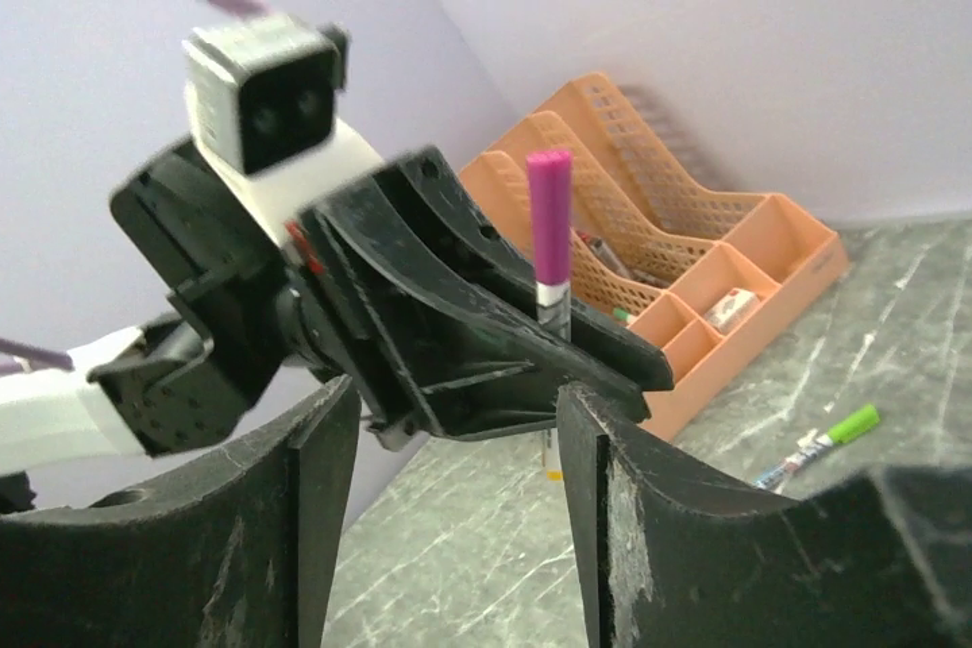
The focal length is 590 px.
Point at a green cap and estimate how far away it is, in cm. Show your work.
Location: (863, 421)
Opposite edges: (833, 440), (877, 411)
Apparent size = sqrt((877 - 833)**2 + (440 - 411)**2) = 53 px
Real size ~ 4.0 cm
Distance = focal length * real size / apparent size = 590 * 4.0 / 53 = 44.5 cm
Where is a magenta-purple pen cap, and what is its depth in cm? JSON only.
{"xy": [548, 162], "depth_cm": 15.4}
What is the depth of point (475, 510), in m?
0.672
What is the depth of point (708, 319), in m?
0.607
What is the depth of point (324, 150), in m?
0.216
